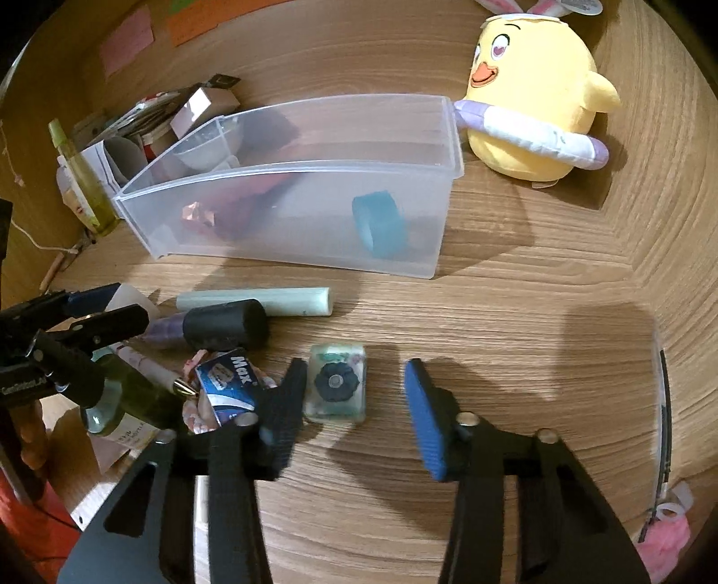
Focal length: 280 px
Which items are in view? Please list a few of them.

Plastic bin, plush toy, bottles, small box, gripper jaws

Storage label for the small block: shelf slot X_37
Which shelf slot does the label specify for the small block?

The label specifies shelf slot X_37.

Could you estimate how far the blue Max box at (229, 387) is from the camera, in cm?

Roughly 11.5 cm.

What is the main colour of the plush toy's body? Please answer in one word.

Yellow

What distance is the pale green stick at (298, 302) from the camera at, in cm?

Roughly 14.8 cm.

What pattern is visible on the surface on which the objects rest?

Wood grain

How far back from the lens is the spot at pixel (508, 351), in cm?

Roughly 12.6 cm.

